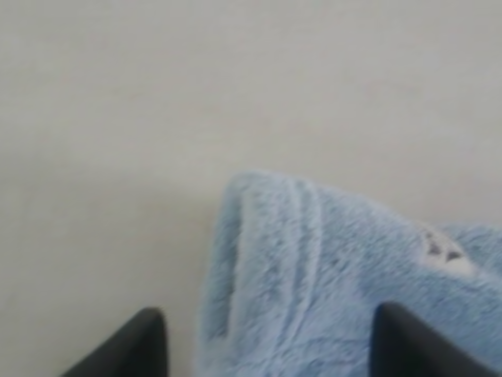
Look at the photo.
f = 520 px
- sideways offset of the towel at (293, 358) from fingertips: 0.2 in right
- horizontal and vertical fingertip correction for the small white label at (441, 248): 1.9 in right and 0.6 in up
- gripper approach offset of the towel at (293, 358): 0.8 in
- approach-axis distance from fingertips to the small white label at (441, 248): 1.4 in
